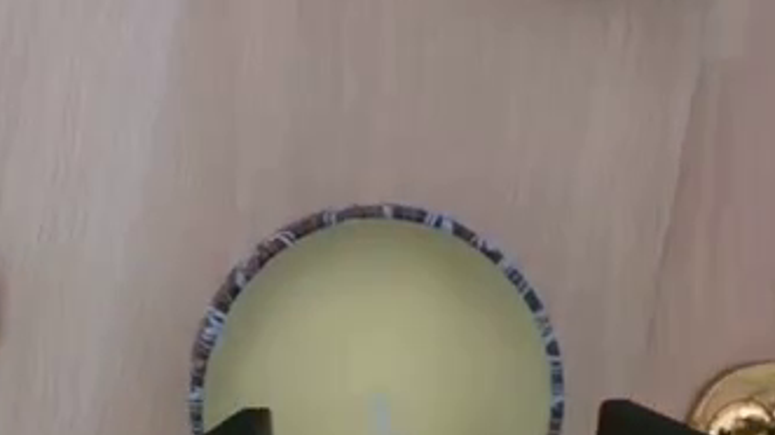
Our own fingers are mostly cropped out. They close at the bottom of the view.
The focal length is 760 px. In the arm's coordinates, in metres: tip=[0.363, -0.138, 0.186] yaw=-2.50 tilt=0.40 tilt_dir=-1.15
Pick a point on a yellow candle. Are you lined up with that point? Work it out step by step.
Yellow candle: at (378, 389)
Where the gripper would land: (410, 416)
Offset right in the image ≈ -0.006 m
Offset up in the image ≈ 0.004 m
Image right, in the arm's axes = (cos(yaw), sin(yaw)) = (cos(-2.50), sin(-2.50)) = (-0.801, -0.598)
Image up, in the arm's axes = (-sin(yaw), cos(yaw)) = (0.598, -0.801)
Move = offset right × image right + offset up × image up = -0.006 × (-0.801, -0.598) + 0.004 × (0.598, -0.801) = (0.007, 0.000) m
Target = tip + move = (0.363, -0.138) + (0.007, 0.000) = (0.370, -0.138) m
Length of the move = √(0.007² + 0.000²) = 0.007 m
Lined up (within 0.02 m)? 0.007 < 0.02, so yes
